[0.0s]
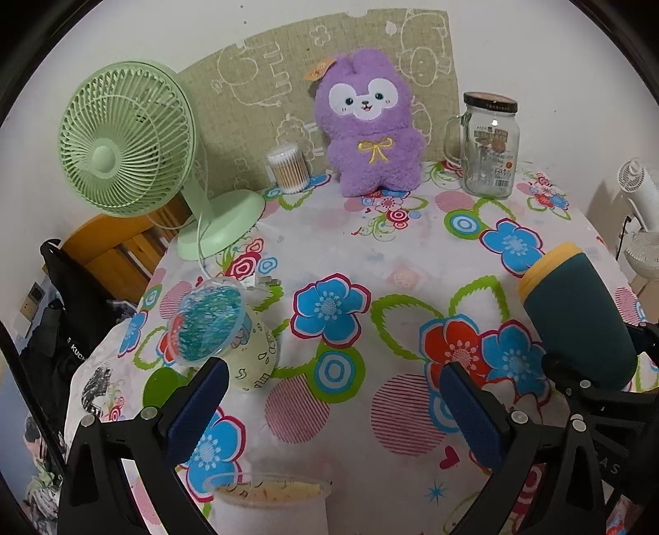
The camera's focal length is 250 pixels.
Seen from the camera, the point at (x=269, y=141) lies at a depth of 37.9 centimetres.
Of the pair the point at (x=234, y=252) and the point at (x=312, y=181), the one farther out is the point at (x=312, y=181).
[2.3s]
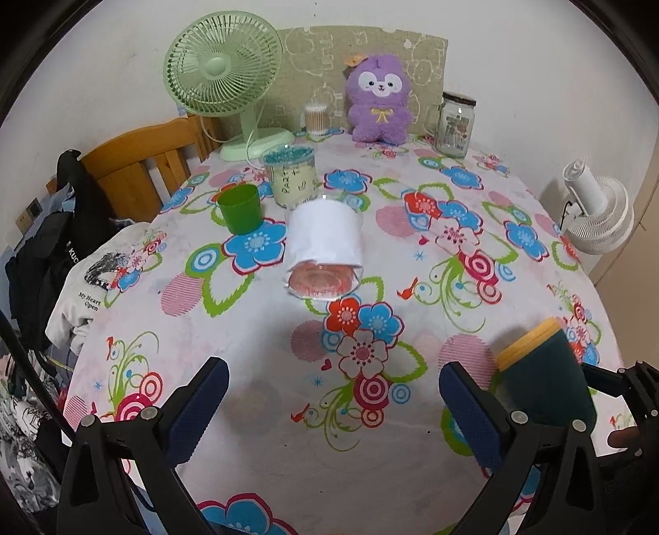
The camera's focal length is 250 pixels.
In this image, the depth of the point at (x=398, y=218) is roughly 30.9 centimetres.
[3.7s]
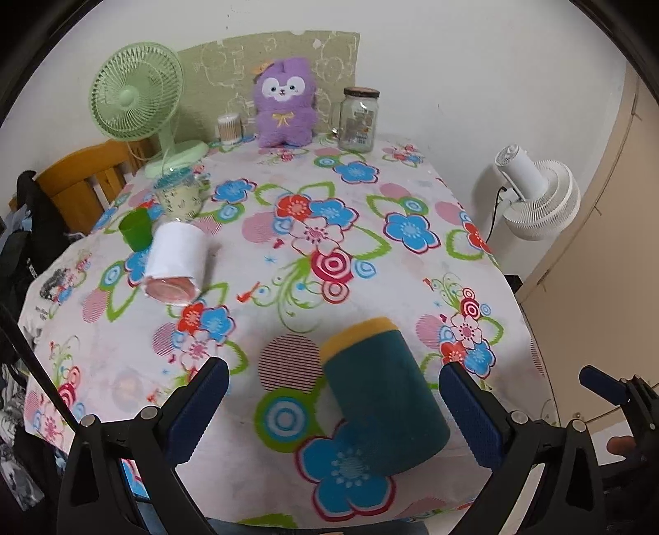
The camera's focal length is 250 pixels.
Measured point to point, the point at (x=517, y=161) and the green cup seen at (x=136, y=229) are 80.8 centimetres apart.
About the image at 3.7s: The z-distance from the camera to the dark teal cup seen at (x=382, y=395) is 15.1 centimetres.
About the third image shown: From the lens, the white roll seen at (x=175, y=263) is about 21.0 centimetres away.
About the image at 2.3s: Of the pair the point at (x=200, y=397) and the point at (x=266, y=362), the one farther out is the point at (x=266, y=362).
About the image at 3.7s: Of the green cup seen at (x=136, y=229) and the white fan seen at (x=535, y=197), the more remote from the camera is the white fan.
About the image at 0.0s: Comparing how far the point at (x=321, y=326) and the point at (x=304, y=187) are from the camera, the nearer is the point at (x=321, y=326).
